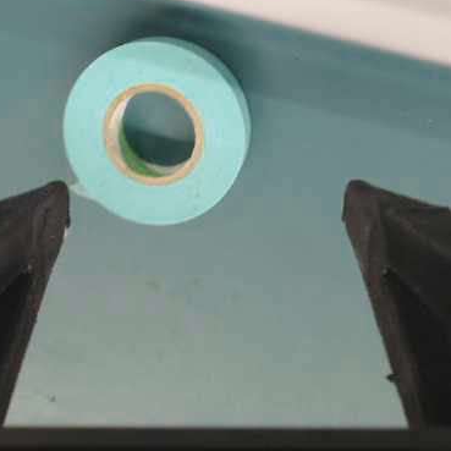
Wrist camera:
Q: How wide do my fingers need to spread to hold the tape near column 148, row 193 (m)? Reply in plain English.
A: To fit around the tape near column 148, row 193, the fingers should spread 0.054 meters.
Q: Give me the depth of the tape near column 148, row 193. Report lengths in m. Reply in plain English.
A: The distance from the camera to the tape near column 148, row 193 is 0.229 meters.
